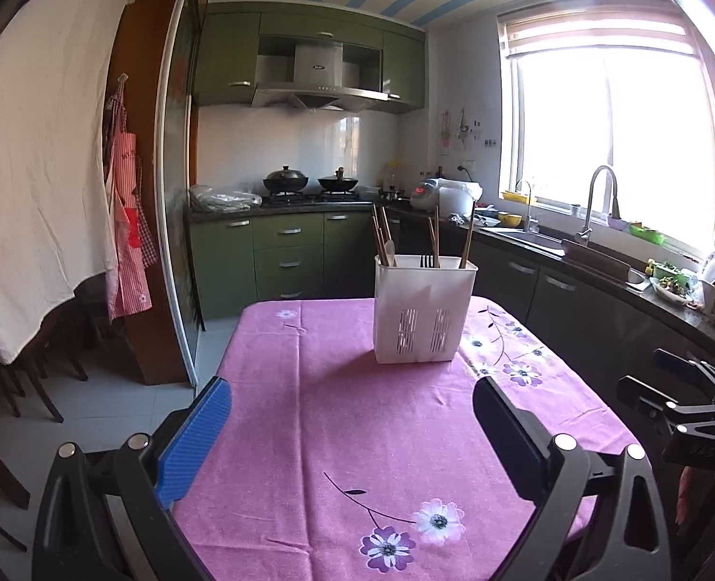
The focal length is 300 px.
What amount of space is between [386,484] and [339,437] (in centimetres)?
8.2

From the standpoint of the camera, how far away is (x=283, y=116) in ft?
6.538

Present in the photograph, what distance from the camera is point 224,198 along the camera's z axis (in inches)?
64.90

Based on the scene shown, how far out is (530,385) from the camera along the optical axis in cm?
39.0

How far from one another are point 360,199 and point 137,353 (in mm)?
1967

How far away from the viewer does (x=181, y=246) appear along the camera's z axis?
1446 mm

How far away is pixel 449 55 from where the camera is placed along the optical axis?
168.4cm

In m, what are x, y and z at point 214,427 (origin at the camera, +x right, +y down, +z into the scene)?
(-0.052, 0.050, 0.090)

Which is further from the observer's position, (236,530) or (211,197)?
(211,197)

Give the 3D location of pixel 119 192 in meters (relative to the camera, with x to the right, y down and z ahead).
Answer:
(-0.949, -0.404, 0.845)

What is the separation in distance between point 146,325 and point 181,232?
0.594 m

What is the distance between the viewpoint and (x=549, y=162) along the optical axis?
1379 mm

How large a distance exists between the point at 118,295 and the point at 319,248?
130.6 cm

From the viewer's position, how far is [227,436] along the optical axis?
291 mm

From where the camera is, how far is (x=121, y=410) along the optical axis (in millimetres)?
1042

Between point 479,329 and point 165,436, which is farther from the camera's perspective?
point 479,329

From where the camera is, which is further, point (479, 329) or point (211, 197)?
point (211, 197)

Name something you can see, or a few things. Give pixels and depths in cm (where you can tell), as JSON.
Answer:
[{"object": "dark fork", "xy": [426, 261]}, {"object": "white slotted utensil holder", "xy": [424, 308], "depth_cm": 41.1}, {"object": "pink flowered cloth", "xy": [354, 439], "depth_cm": 30.7}]
